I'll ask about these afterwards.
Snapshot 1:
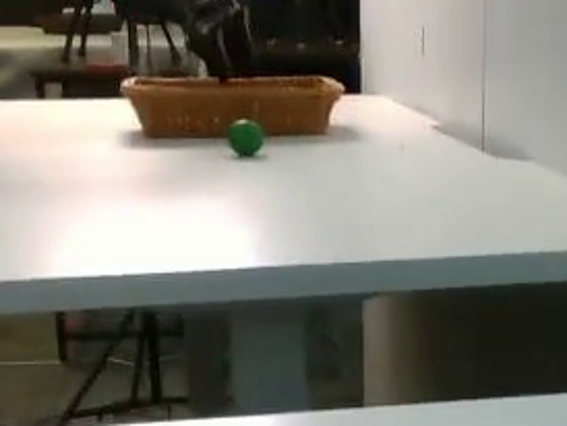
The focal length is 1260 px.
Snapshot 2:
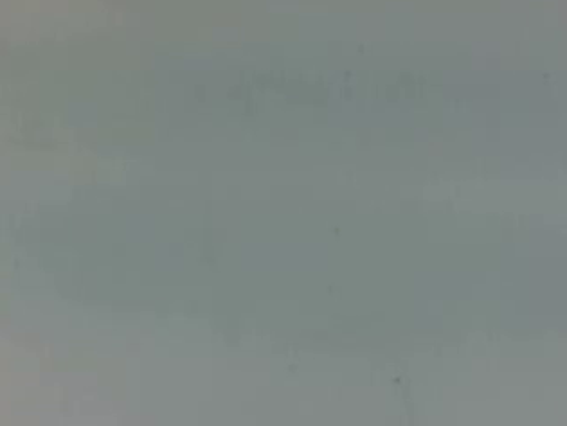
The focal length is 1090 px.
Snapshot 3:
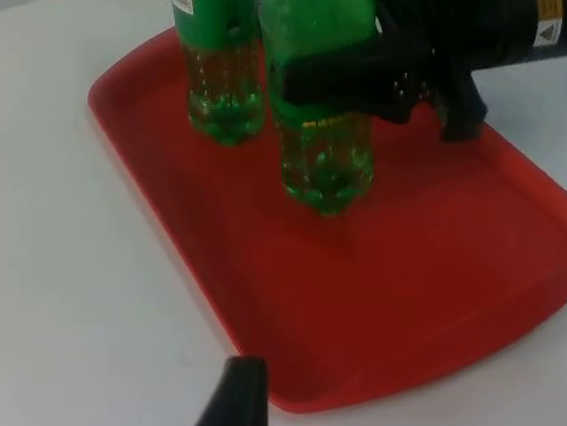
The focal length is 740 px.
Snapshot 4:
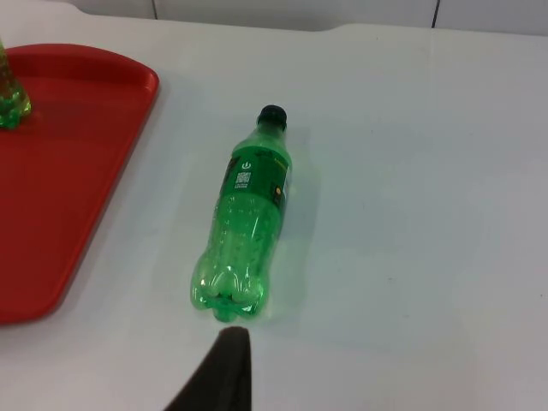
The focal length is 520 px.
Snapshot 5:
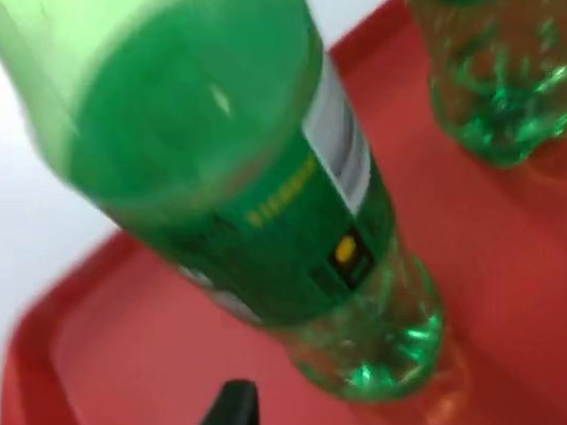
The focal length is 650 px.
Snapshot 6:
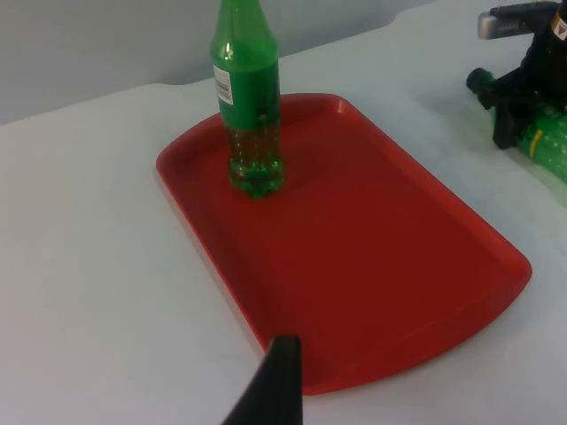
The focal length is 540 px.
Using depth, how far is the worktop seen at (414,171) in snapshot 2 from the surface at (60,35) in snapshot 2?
Around 0.21 m, point to point.
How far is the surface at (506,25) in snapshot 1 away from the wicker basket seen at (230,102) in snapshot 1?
Somewhere around 0.40 m.
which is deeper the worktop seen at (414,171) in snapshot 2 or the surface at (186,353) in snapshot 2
The worktop seen at (414,171) in snapshot 2 is deeper.
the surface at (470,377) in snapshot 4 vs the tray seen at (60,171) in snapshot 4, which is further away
That's the tray seen at (60,171) in snapshot 4.
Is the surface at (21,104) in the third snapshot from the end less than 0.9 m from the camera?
yes
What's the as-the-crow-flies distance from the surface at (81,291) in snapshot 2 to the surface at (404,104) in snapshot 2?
Roughly 0.20 m.
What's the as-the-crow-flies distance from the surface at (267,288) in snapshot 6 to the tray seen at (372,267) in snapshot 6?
Looks like 0.10 m.
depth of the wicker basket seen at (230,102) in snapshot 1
Approximately 1.71 m.
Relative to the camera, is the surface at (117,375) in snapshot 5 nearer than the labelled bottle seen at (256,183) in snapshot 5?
no
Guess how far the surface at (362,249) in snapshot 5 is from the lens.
That's 0.17 m.
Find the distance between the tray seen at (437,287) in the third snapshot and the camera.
That's 0.49 m.
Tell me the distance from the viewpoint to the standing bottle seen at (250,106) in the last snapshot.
Close to 0.50 m.
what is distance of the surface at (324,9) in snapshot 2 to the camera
Close to 0.64 m.
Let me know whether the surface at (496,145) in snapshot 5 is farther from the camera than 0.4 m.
no
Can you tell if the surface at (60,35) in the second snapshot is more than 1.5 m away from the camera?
no
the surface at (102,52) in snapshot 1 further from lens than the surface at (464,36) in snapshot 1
yes
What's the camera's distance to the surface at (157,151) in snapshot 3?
The surface at (157,151) in snapshot 3 sits about 0.58 m away.
